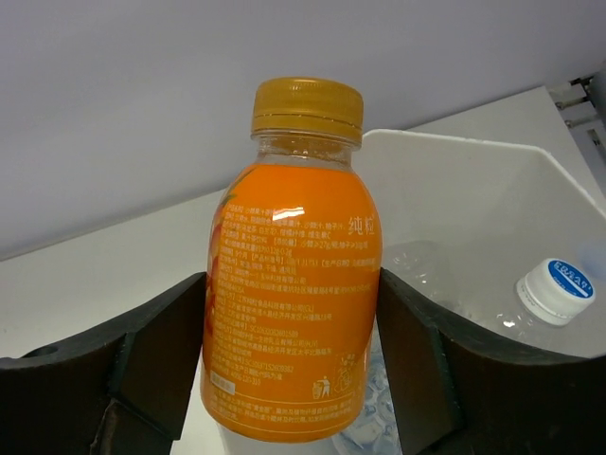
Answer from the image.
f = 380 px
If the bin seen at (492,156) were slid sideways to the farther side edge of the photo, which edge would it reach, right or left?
left
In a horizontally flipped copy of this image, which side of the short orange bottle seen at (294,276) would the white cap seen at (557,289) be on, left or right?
left
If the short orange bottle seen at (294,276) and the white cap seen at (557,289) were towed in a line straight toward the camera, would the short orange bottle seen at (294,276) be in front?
yes
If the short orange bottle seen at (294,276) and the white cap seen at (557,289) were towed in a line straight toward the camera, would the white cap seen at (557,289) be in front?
no
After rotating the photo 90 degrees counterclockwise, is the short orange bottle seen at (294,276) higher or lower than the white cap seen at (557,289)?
lower
